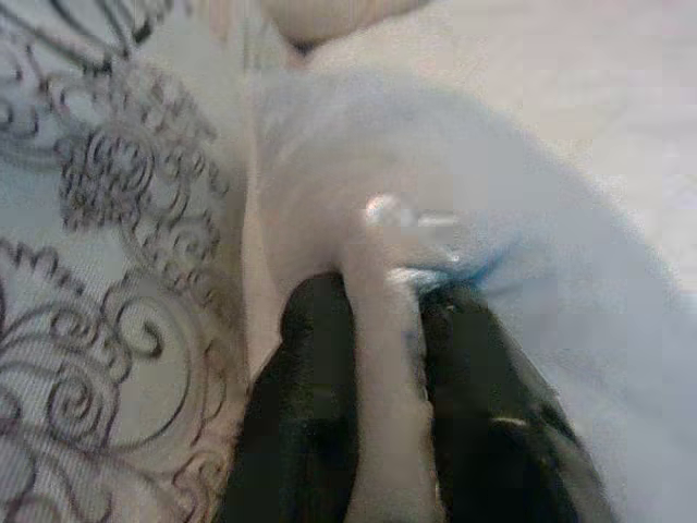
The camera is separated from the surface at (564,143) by 0.48 m.
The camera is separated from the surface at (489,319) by 0.07 m.
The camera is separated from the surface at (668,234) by 0.35 m.
